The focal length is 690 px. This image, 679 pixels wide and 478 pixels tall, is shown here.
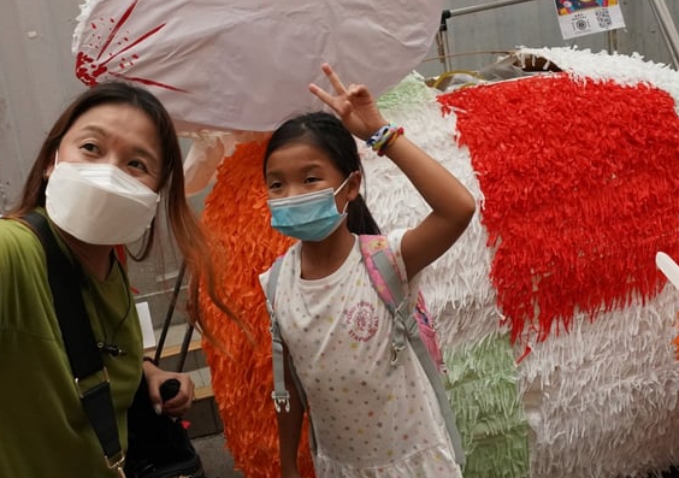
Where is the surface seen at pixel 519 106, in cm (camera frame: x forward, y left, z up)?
(191, -49, 37)

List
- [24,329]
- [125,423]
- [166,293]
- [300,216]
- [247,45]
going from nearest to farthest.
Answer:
[24,329], [125,423], [300,216], [247,45], [166,293]

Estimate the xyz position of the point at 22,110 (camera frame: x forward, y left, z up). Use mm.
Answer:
(3026, 1456, 589)

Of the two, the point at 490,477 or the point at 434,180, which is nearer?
the point at 434,180

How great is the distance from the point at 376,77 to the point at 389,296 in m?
0.63

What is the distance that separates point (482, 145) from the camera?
1.82 m

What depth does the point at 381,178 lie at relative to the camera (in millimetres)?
1761

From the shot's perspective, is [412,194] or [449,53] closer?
[412,194]

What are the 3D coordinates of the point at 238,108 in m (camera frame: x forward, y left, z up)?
(1.61, 0.24, 0.31)

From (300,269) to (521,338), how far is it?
682mm

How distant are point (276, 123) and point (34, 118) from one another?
1.88m

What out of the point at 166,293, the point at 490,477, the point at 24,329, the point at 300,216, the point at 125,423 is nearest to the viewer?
the point at 24,329

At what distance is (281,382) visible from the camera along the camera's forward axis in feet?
4.73

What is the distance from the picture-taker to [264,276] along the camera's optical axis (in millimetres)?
1499

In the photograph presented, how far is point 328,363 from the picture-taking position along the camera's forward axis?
138 cm

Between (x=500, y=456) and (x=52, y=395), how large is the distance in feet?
4.08

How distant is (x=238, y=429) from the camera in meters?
1.79

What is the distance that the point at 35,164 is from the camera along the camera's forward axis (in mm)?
1101

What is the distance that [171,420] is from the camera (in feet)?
4.04

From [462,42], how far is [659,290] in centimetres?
217

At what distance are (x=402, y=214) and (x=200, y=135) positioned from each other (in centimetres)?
57

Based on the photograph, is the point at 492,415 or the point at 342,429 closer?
the point at 342,429

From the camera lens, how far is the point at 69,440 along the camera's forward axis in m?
0.97
